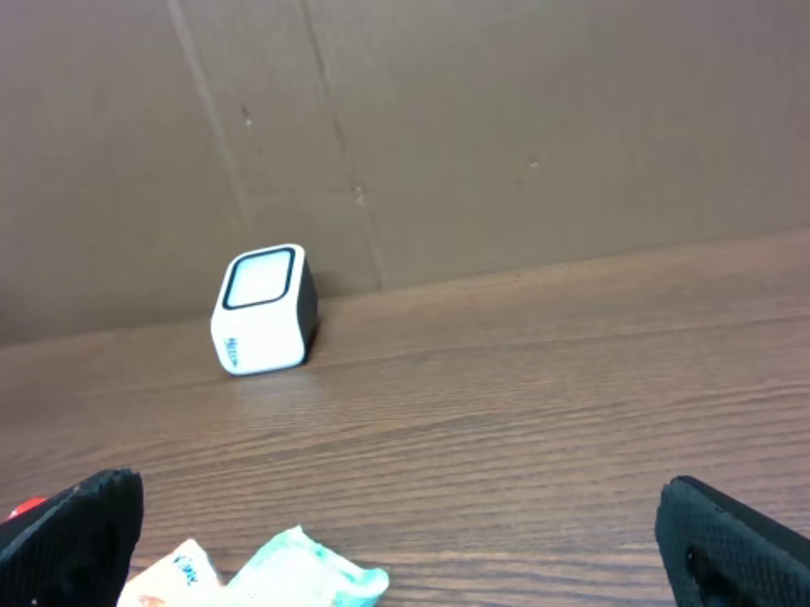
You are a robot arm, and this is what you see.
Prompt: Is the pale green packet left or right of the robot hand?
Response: Left

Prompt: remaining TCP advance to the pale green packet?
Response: 4.9 inches

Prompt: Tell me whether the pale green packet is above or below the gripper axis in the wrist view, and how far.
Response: 6.8 inches down

